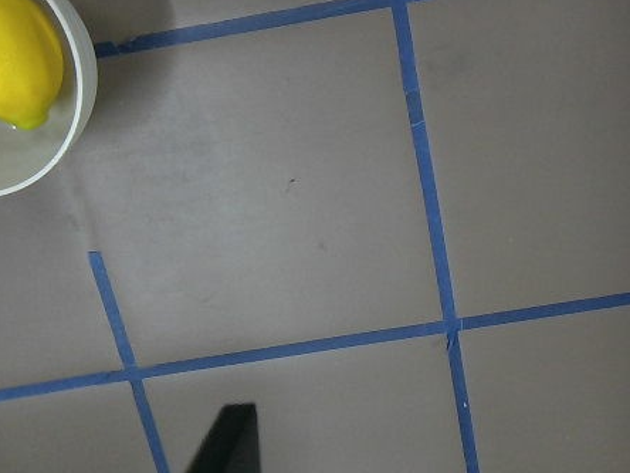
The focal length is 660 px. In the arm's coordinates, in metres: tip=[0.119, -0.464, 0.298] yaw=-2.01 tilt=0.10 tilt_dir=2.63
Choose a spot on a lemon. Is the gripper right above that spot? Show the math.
Lemon: pixel (4, 46)
Going straight down, the gripper lands at: (426, 169)
Error right in the image ≈ -0.246 m
Error up in the image ≈ 0.091 m
Image right, in the arm's axes = (cos(yaw), sin(yaw)) = (cos(-2.01), sin(-2.01)) = (-0.425, -0.905)
Image up, in the arm's axes = (-sin(yaw), cos(yaw)) = (0.905, -0.425)
Move = error right × image right + error up × image up = -0.246 × (-0.425, -0.905) + 0.091 × (0.905, -0.425) = (0.187, 0.184) m
Goal = tip + move = (0.119, -0.464) + (0.187, 0.184) = (0.306, -0.280) m
Length of the move = √(0.187² + 0.184²) = 0.262 m
Lined up (within 0.02 m)? 0.262 ≥ 0.02, so no
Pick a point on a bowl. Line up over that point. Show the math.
Bowl: pixel (7, 166)
Going straight down, the gripper lands at: (426, 169)
Error right in the image ≈ -0.271 m
Error up in the image ≈ 0.015 m
Image right, in the arm's axes = (cos(yaw), sin(yaw)) = (cos(-2.01), sin(-2.01)) = (-0.425, -0.905)
Image up, in the arm's axes = (-sin(yaw), cos(yaw)) = (0.905, -0.425)
Move = error right × image right + error up × image up = -0.271 × (-0.425, -0.905) + 0.015 × (0.905, -0.425) = (0.129, 0.239) m
Goal = tip + move = (0.119, -0.464) + (0.129, 0.239) = (0.248, -0.225) m
Length of the move = √(0.129² + 0.239²) = 0.272 m
Already lined up (within 0.02 m)? 0.272 ≥ 0.02, so no
